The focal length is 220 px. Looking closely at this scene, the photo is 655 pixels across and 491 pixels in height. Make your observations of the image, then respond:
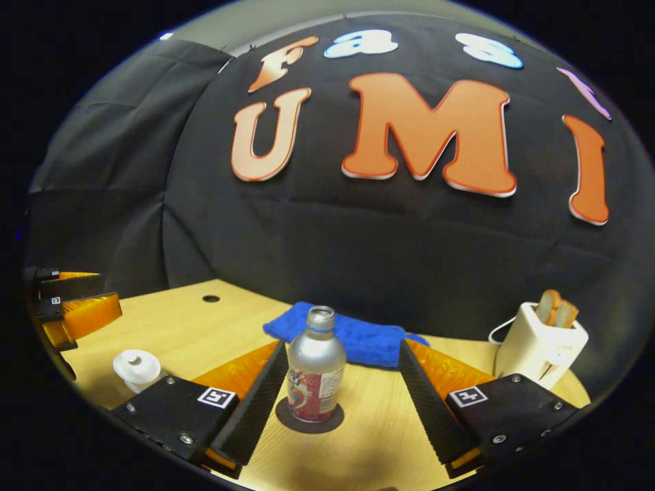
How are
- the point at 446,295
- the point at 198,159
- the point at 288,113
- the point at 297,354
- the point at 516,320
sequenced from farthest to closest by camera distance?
the point at 198,159 → the point at 288,113 → the point at 446,295 → the point at 516,320 → the point at 297,354

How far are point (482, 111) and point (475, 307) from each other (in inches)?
18.74

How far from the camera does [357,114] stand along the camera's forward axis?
40.0 centimetres

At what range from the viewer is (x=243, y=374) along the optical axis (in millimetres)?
93

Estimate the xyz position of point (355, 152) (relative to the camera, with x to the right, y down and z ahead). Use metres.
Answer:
(0.055, -0.223, 0.423)

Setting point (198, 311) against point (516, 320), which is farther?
point (198, 311)

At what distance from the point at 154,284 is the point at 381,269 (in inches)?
39.81

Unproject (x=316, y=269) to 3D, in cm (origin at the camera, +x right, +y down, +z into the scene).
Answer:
(-2.8, 6.7, 53.7)

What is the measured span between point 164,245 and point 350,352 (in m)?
0.99

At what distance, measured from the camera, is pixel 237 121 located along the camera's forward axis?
60.0cm

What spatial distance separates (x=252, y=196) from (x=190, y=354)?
493mm

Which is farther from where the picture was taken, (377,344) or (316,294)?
(316,294)

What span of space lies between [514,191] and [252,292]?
0.77 meters

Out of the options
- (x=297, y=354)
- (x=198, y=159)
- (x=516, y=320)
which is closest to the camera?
(x=297, y=354)

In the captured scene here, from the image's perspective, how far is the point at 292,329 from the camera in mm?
414

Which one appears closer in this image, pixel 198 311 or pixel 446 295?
pixel 446 295

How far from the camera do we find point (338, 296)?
526mm

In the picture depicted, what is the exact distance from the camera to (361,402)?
0.26 m

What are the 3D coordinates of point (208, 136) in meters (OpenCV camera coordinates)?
(-0.482, -0.492, 0.679)

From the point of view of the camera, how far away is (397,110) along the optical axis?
1.156ft

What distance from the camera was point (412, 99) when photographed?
1.084 ft

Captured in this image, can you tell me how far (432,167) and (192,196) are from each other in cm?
83.9

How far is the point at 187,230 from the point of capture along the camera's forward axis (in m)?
0.78
